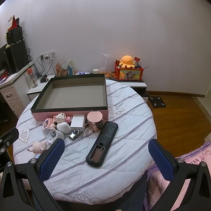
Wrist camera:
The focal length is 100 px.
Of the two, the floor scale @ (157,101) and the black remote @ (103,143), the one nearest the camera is the black remote.
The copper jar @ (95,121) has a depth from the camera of 10 inches.
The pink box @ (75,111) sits 11 inches from the camera.
